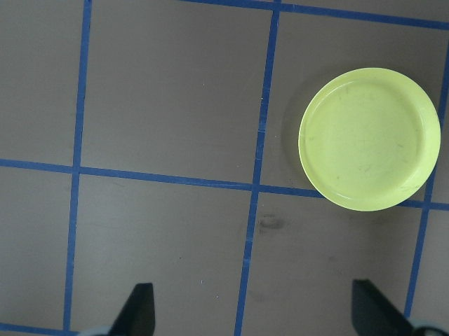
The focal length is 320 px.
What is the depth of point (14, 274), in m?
0.453
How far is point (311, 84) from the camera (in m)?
0.428
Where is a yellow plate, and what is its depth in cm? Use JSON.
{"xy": [370, 138], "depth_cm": 43.3}
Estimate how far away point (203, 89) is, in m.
0.428
